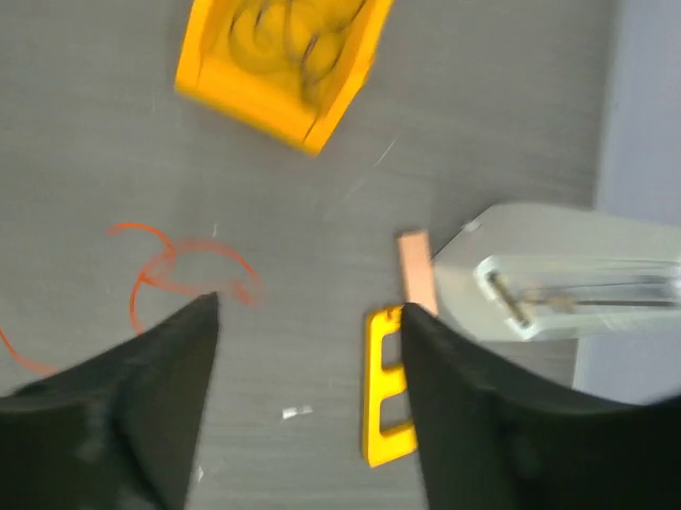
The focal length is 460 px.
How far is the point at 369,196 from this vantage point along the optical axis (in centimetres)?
40.5

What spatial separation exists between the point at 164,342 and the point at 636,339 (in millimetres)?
503

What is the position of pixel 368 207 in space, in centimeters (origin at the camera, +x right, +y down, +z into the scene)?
(2.4, -4.1, 40.5)

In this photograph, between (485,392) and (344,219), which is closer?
(485,392)

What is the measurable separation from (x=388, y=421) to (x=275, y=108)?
277mm

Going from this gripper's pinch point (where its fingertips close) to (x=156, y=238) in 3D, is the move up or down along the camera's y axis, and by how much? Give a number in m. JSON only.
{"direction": "up", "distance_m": 0.030}

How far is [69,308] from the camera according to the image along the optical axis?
1.078 feet

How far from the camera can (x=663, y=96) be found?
19.20 inches

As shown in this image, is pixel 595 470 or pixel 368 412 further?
pixel 368 412

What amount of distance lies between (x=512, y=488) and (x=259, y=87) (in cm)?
31.3

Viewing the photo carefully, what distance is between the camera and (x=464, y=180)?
435mm

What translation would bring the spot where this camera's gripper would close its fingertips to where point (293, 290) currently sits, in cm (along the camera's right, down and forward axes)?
(-2.9, 1.2, 23.3)

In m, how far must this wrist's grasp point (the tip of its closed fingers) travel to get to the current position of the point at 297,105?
0.230

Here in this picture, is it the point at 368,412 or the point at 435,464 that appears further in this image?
the point at 368,412

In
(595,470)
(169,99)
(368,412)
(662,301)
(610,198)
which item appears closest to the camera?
(595,470)

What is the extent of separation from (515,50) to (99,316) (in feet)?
1.459

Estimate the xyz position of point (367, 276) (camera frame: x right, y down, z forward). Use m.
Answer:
(0.023, 0.019, 0.404)

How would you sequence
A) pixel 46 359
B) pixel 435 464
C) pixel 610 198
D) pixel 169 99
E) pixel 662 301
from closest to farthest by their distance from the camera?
pixel 435 464 < pixel 662 301 < pixel 46 359 < pixel 169 99 < pixel 610 198

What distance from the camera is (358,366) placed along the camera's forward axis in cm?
40.0

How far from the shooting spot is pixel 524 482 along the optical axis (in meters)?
0.071

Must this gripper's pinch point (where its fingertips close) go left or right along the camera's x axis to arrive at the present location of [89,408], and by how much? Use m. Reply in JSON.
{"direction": "left", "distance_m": 0.029}

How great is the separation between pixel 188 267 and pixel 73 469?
0.987ft

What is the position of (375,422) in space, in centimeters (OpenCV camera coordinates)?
(2.9, 14.1, 38.8)

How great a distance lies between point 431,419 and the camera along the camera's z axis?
12.2 cm

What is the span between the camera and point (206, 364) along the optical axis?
0.148 metres

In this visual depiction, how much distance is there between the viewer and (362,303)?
0.402 metres

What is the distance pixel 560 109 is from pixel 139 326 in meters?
0.443
